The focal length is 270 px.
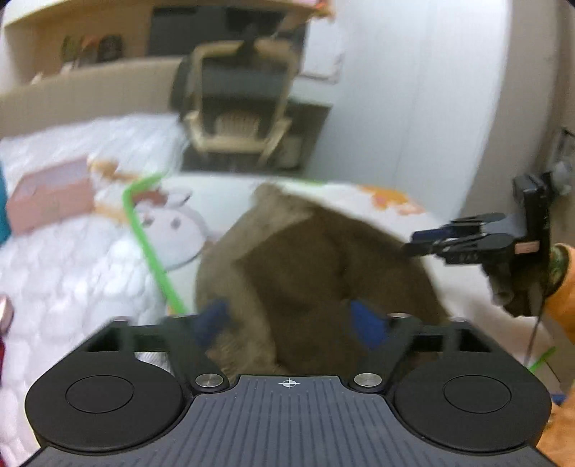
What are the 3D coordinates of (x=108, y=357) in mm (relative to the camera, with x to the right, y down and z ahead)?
(-53, 34, 62)

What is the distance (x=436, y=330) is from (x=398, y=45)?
3.914 feet

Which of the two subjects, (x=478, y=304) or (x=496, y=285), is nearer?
(x=496, y=285)

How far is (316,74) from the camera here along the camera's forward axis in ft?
4.491

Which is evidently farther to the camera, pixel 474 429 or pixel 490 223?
pixel 490 223

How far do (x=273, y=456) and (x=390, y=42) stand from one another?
1.291 metres

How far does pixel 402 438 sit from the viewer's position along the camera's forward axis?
41 millimetres

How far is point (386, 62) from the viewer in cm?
91.5

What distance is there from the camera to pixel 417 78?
0.785 meters

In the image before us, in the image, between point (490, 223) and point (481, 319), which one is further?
point (481, 319)

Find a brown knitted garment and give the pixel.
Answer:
(323, 259)

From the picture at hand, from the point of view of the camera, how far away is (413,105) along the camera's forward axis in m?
0.830

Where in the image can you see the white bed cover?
(72,273)

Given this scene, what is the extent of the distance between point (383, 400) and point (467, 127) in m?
0.855

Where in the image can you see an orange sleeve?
[564,287]

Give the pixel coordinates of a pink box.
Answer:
[50,201]

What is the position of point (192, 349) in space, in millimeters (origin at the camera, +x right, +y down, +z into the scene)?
(-30, 33, 75)

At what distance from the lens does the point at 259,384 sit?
61 mm

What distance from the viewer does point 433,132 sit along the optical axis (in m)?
0.762

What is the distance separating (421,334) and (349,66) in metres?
1.449

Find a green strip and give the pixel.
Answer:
(147, 248)

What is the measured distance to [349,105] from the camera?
1216 mm
